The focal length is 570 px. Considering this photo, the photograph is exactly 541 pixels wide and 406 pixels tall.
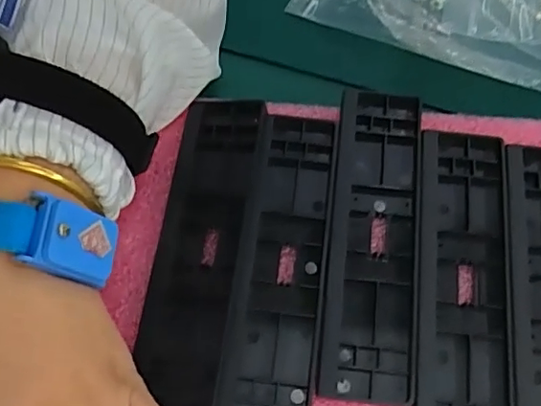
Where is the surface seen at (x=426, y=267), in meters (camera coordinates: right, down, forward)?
(0.074, 0.031, 0.269)

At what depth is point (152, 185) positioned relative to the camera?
0.292m

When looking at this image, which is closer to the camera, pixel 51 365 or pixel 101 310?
pixel 51 365

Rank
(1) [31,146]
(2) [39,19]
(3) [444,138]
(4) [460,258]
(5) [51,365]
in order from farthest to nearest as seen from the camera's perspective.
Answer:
(3) [444,138] → (4) [460,258] → (2) [39,19] → (1) [31,146] → (5) [51,365]

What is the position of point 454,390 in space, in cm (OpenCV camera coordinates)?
(8.0, 8.2, 24.4)

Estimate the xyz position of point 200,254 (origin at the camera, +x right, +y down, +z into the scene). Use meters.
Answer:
(-0.033, 0.025, 0.273)

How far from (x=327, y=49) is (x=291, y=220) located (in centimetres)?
12.5

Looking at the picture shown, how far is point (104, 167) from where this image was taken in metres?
0.243

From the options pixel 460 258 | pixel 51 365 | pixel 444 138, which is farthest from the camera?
pixel 444 138

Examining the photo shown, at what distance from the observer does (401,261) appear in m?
0.271

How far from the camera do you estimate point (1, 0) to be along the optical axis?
246 millimetres

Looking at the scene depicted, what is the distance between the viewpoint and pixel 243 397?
24.4 centimetres

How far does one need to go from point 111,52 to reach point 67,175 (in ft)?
0.201

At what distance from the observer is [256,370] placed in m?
0.248

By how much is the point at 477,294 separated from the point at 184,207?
147mm

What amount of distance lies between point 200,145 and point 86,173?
8.0cm

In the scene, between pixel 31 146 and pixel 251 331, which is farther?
pixel 251 331

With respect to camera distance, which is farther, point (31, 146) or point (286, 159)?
point (286, 159)

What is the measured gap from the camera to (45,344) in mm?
200

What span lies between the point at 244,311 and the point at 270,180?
6.9cm

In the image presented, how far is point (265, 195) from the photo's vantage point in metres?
0.282

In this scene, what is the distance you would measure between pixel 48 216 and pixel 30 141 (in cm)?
3.3

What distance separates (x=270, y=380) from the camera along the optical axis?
24.7 centimetres
